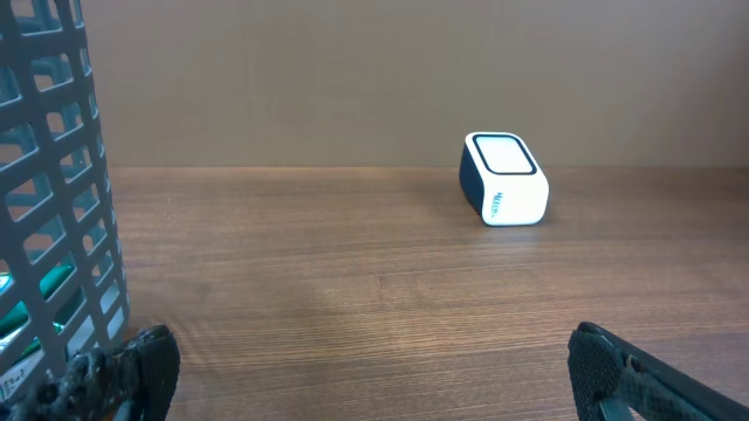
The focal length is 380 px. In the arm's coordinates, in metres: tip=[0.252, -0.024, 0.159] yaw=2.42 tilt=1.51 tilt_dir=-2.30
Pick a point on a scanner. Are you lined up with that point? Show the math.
Scanner: pixel (504, 177)
Spot straight below the gripper: below the picture
Offset right in the picture ≈ 0.170 m
Offset up in the picture ≈ 0.369 m
Picture right, in the arm's axes = (cos(yaw), sin(yaw)) = (cos(2.42), sin(2.42)) = (-0.751, 0.661)
Picture up, in the arm's axes = (-sin(yaw), cos(yaw)) = (-0.661, -0.751)
Move = offset right × picture right + offset up × picture up = 0.170 × (-0.751, 0.661) + 0.369 × (-0.661, -0.751) = (-0.372, -0.165) m
Target = tip + move = (0.252, -0.024) + (-0.372, -0.165) = (-0.120, -0.189) m
Length of the move = √((-0.372)² + (-0.165)²) = 0.407 m
Lined up (within 0.02 m)? 0.407 ≥ 0.02, so no
